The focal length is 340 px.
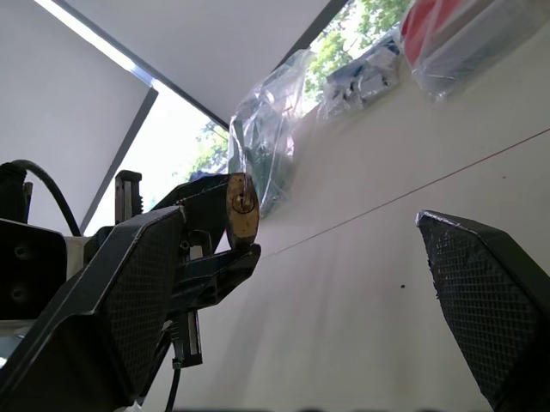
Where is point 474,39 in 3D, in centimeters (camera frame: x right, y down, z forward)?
(17.5, -14.3, 28.7)

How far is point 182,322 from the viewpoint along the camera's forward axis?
167mm

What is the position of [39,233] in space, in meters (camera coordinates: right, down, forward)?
(-0.109, 0.013, 0.158)

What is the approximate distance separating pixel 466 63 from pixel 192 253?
29.5 cm

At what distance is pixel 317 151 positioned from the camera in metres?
0.536

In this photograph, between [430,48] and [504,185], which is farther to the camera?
[430,48]

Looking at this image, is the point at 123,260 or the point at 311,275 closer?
the point at 123,260

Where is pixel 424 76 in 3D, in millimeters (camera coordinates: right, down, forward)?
(150, -126, 327)

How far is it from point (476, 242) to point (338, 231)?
11.49 inches

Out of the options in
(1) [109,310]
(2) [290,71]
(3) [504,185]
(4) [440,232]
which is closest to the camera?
(1) [109,310]

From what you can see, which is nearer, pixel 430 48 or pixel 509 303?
pixel 509 303

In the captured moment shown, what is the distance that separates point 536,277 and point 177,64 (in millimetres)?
901

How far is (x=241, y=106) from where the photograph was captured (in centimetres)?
66.0

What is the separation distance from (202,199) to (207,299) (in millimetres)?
46

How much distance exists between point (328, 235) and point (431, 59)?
0.658 feet

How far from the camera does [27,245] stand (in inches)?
5.96

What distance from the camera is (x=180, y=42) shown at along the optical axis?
0.799 meters

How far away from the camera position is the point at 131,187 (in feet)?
0.626

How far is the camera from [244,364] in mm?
376

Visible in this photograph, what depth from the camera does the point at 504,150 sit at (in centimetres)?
23.0

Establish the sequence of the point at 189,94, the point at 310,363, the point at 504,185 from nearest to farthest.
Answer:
1. the point at 504,185
2. the point at 310,363
3. the point at 189,94

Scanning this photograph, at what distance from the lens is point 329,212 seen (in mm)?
401

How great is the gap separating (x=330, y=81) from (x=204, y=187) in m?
0.436
